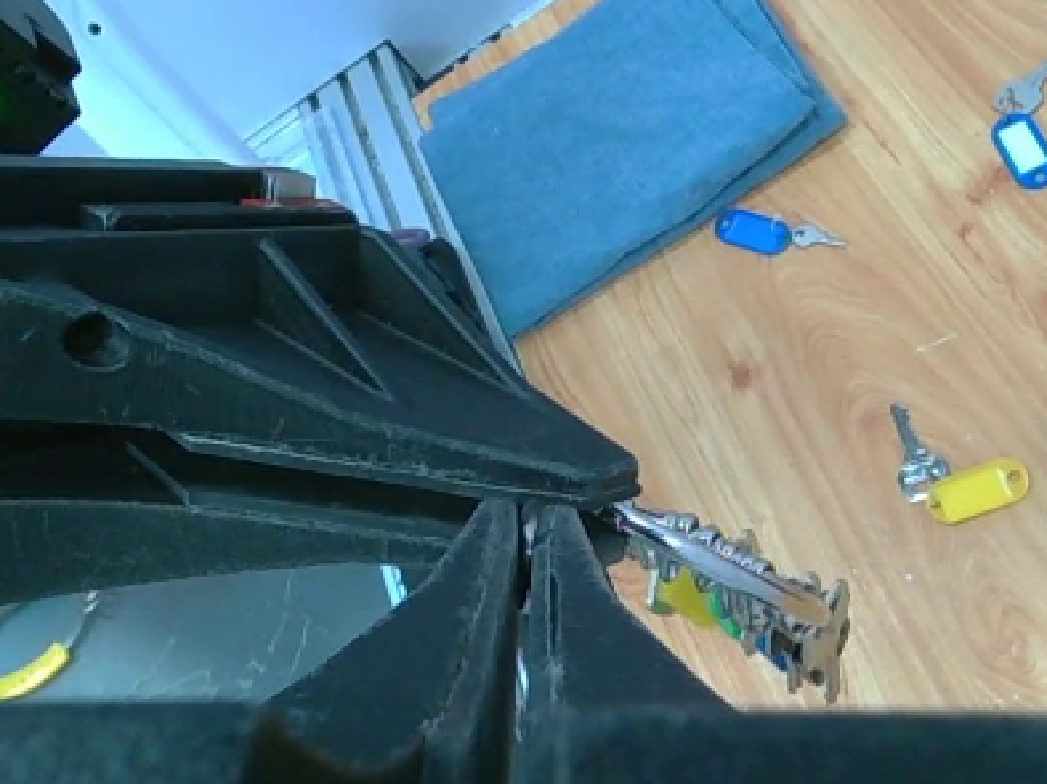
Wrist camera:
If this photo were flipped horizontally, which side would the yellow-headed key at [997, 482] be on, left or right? left
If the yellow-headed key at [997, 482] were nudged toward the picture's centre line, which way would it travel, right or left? left
